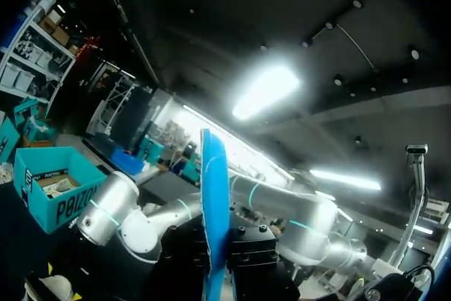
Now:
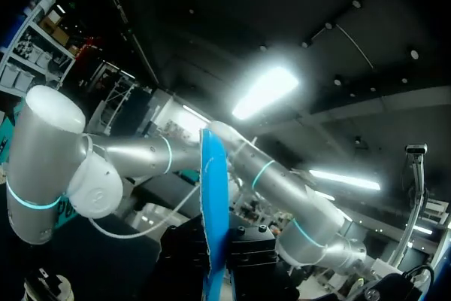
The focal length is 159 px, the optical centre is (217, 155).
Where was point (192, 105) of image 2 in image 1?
[192, 105]
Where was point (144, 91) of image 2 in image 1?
[145, 91]
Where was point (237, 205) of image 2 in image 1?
[238, 205]
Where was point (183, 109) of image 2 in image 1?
[184, 109]
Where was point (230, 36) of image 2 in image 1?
[230, 36]
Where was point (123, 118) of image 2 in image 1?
[123, 118]
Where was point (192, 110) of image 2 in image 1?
[192, 110]
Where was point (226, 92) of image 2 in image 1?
[226, 92]
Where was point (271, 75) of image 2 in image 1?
[272, 75]
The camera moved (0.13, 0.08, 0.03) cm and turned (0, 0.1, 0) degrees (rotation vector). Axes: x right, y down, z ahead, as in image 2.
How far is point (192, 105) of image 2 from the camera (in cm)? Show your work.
Same point in image 1: (192, 105)
Lens distortion: small
With the camera's turn undone = (192, 105) rotated by (0, -0.1, 0) degrees = (192, 105)
Disparity in x = 192 − 192 = 0 px, too small to triangulate
Estimated depth ≈ 590.3 cm
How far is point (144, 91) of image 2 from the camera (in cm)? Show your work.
Same point in image 1: (145, 91)
Lens distortion: too large to triangulate
Estimated depth ≈ 163.2 cm
